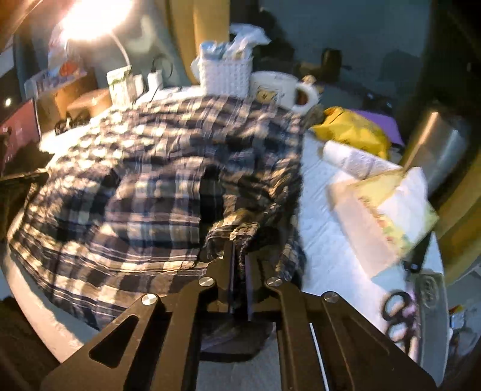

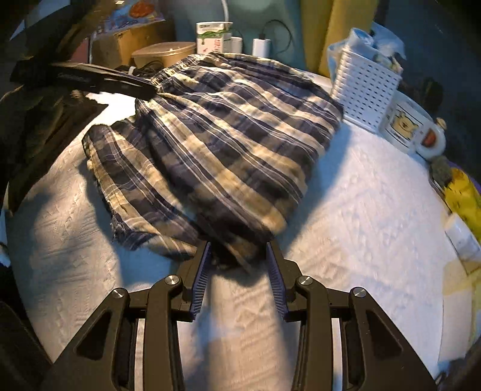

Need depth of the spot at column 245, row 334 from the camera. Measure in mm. approx. 103 mm
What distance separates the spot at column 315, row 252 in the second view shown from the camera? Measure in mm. approx. 140 mm
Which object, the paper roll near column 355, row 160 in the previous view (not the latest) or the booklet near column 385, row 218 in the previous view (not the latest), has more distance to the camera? the paper roll
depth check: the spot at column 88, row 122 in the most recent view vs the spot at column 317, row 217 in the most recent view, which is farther the spot at column 88, row 122 in the most recent view
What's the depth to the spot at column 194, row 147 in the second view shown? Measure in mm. approx. 151 mm
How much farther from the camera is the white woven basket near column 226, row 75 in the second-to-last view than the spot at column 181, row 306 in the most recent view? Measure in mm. 247 mm
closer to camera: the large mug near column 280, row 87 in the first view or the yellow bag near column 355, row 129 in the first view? the yellow bag
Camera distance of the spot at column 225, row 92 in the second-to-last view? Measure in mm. approx. 340 mm
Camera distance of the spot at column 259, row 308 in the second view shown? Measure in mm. approx. 115 mm
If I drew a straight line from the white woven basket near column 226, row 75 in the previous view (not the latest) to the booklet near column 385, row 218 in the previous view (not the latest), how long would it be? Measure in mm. approx. 354 mm
